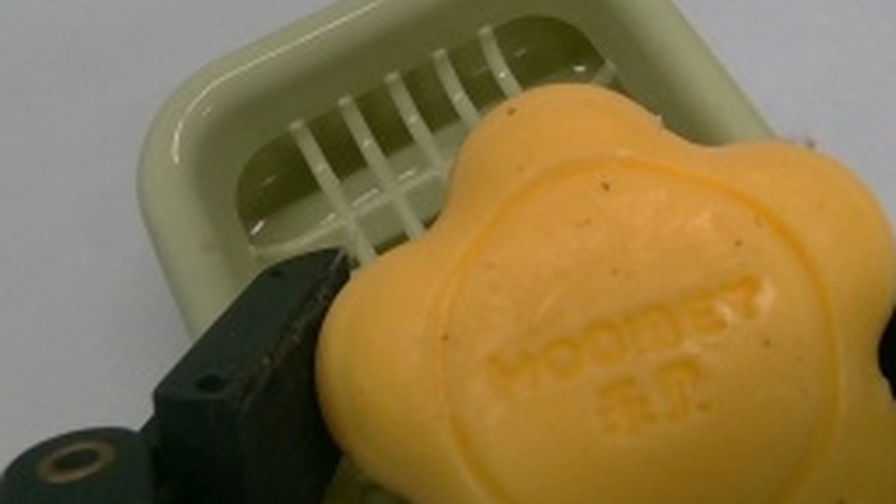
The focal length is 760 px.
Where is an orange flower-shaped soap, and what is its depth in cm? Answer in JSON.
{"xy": [603, 386], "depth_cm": 6.6}
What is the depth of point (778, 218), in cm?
7.0
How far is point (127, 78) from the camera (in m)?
0.151
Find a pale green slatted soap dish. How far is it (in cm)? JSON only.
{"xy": [306, 138], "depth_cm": 12.5}
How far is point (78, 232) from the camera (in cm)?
14.1
